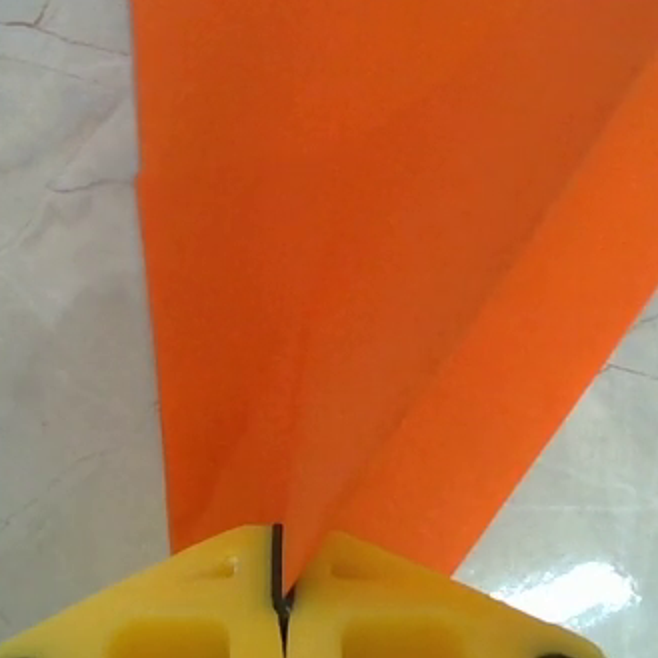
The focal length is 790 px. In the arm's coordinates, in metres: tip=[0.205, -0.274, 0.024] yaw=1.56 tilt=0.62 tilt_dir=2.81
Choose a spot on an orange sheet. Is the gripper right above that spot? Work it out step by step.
Orange sheet: at (447, 85)
Going straight down, the gripper lands at: (269, 557)
Error right in the picture ≈ 0.026 m
Error up in the picture ≈ 0.064 m
Picture right, in the arm's axes = (cos(yaw), sin(yaw)) = (cos(1.56), sin(1.56)) = (0.011, 1.000)
Picture up, in the arm's axes = (-sin(yaw), cos(yaw)) = (-1.000, 0.011)
Move = error right × picture right + error up × picture up = 0.026 × (0.011, 1.000) + 0.064 × (-1.000, 0.011) = (-0.064, 0.027) m
Goal = tip + move = (0.205, -0.274) + (-0.064, 0.027) = (0.141, -0.247) m
Distance to move = √((-0.064)² + 0.027²) = 0.069 m
Lined up (within 0.02 m)? 0.069 ≥ 0.02, so no
